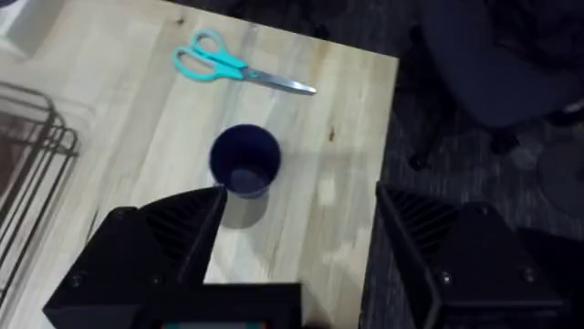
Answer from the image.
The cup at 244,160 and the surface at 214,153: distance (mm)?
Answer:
82
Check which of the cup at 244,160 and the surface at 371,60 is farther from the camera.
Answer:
surface at 371,60
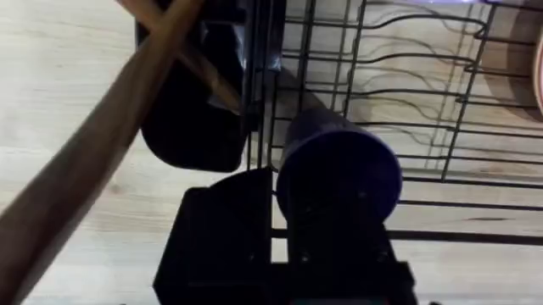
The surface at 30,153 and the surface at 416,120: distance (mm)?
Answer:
374
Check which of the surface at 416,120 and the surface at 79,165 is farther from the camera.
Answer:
surface at 416,120
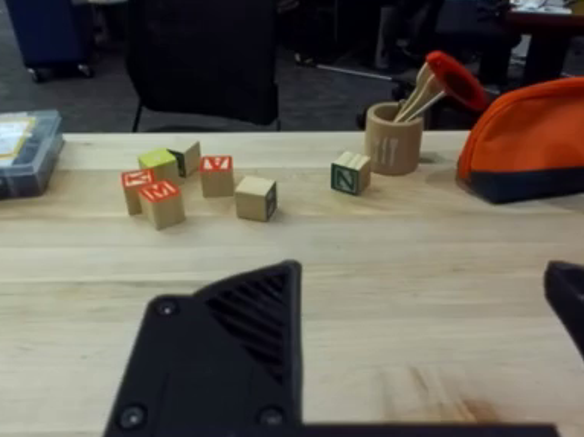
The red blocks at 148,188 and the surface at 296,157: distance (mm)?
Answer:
179
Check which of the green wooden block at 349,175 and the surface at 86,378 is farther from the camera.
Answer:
green wooden block at 349,175
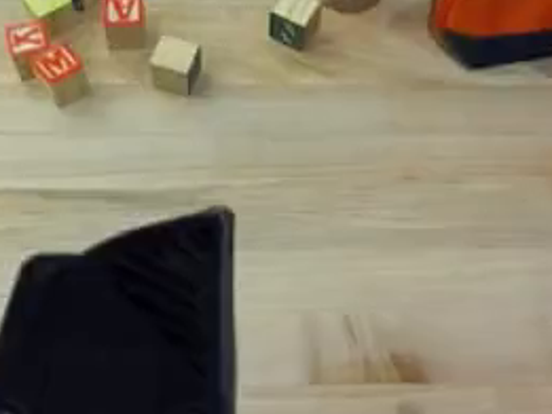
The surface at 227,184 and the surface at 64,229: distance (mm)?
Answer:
118
